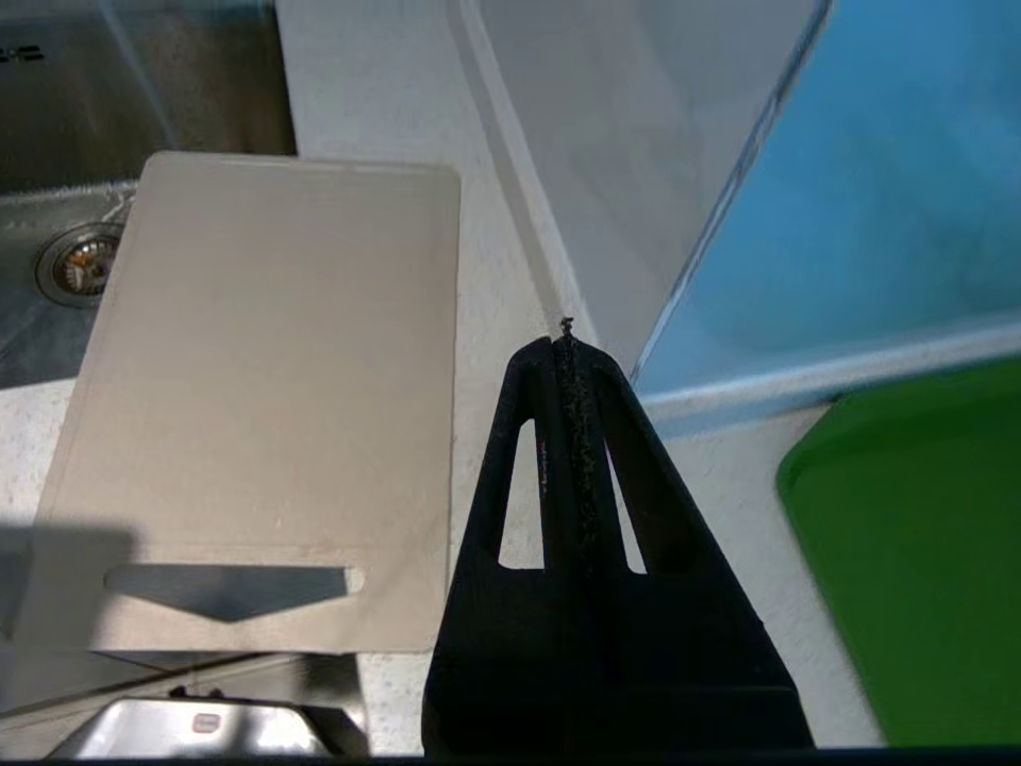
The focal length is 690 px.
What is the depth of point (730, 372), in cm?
43.0
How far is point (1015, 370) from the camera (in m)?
0.478
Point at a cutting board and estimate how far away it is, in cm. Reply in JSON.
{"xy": [254, 450], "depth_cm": 44.5}
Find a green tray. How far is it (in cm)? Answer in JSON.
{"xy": [977, 480], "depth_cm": 46.2}
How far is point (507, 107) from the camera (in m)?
0.540
